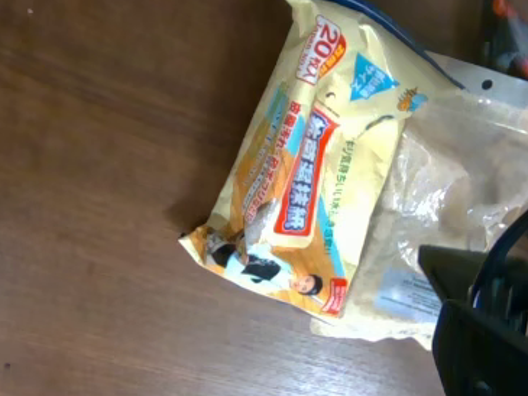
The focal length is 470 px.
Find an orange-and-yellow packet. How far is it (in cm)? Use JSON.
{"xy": [279, 240], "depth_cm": 29.7}
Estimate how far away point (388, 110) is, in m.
0.310
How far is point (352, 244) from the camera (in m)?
0.346
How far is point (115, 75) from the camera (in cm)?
31.9
